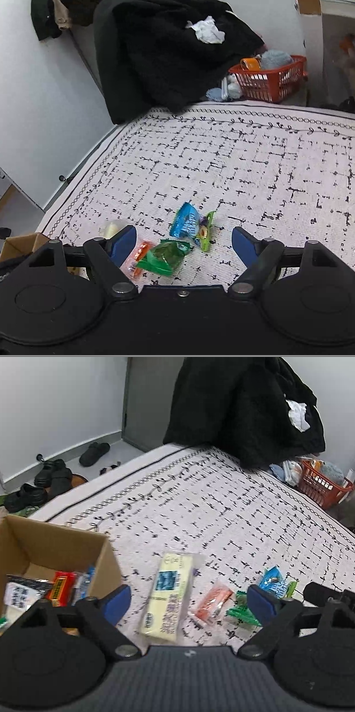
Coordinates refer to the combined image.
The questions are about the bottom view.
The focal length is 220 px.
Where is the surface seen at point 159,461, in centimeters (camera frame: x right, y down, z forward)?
(-4.1, -15.8, 45.2)

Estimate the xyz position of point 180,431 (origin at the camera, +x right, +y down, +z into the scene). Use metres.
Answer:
(0.004, -0.254, 0.493)

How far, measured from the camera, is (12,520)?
0.670ft

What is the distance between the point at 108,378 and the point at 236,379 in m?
1.11

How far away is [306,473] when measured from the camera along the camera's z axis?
475mm

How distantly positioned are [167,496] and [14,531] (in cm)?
26.2

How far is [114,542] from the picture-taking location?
1.033 feet

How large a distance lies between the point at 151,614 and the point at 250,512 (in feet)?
0.85

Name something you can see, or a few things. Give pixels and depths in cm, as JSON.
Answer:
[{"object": "black coat", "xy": [243, 400], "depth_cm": 39.2}, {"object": "white patterned cloth", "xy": [220, 505], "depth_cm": 38.8}]

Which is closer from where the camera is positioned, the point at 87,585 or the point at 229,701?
the point at 229,701

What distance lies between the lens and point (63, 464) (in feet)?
3.69

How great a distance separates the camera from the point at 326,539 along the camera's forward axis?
36.9 cm

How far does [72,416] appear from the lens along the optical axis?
1061 mm

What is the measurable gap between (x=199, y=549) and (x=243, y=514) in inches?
4.77

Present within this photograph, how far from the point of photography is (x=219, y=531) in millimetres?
349

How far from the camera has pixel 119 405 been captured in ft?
4.19

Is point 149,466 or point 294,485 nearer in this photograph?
point 149,466
